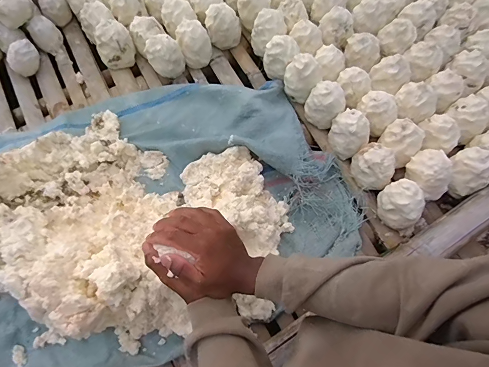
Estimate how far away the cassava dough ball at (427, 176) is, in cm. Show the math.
Endpoints: (414, 155), (447, 190)
Actual span ~ 10.1 cm
Span in the image = sqrt((447 - 414)**2 + (190 - 155)**2) = 48 px
Focal length ~ 330 px
Depth = focal length * actual span / span in the image = 330 * 10.1 / 48 = 69.4 cm
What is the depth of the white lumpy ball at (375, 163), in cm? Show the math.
Endpoints: (372, 142), (372, 190)
Actual span ~ 10.3 cm
Span in the image = 190 - 142 = 48 px
Depth = focal length * actual span / span in the image = 330 * 10.3 / 48 = 70.8 cm
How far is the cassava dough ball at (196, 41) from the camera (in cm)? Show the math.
Endpoints: (184, 20), (205, 67)
Actual span ~ 12.9 cm
Span in the image = sqrt((205 - 184)**2 + (67 - 20)**2) = 51 px
Depth = focal length * actual span / span in the image = 330 * 12.9 / 51 = 83.5 cm
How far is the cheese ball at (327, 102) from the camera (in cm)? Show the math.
Endpoints: (340, 85), (309, 122)
Actual span ~ 11.1 cm
Span in the image = sqrt((340 - 309)**2 + (122 - 85)**2) = 48 px
Depth = focal length * actual span / span in the image = 330 * 11.1 / 48 = 76.3 cm
